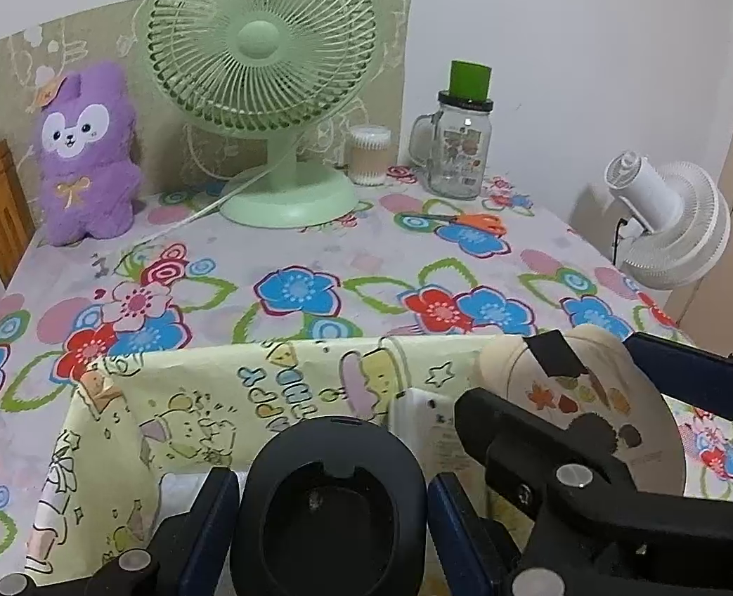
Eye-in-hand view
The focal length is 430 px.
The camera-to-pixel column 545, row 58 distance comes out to 0.634 m.
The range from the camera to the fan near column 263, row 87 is 0.343 m.
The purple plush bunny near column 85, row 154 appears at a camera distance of 0.395 m.
